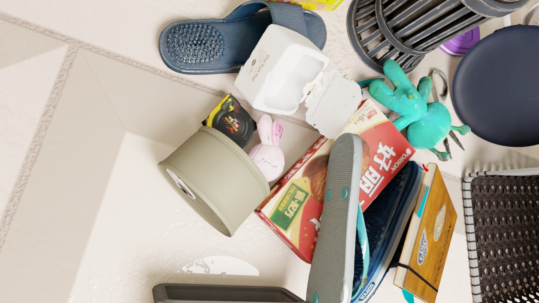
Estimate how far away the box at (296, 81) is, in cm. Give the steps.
Edges: (251, 53), (351, 118)
Actual span across the view ≈ 16.1 cm
Span in the image = √((351 - 251)² + (118 - 53)²) = 119 px
Focal length ≈ 390 px
Depth = focal length · actual span / span in the image = 390 · 16.1 / 119 = 52.8 cm
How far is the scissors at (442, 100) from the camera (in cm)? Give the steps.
Edges: (430, 69), (452, 159)
Actual span across the view ≈ 16.5 cm
Span in the image = √((452 - 430)² + (159 - 69)²) = 93 px
Depth = focal length · actual span / span in the image = 390 · 16.5 / 93 = 69.2 cm
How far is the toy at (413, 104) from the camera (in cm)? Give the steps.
Edges: (383, 71), (450, 153)
Actual span across the view ≈ 17.2 cm
Span in the image = √((450 - 383)² + (153 - 71)²) = 106 px
Depth = focal length · actual span / span in the image = 390 · 17.2 / 106 = 63.3 cm
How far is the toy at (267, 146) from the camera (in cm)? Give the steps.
Edges: (266, 113), (268, 182)
Actual span across the view ≈ 9.8 cm
Span in the image = √((268 - 266)² + (182 - 113)²) = 69 px
Depth = focal length · actual span / span in the image = 390 · 9.8 / 69 = 55.4 cm
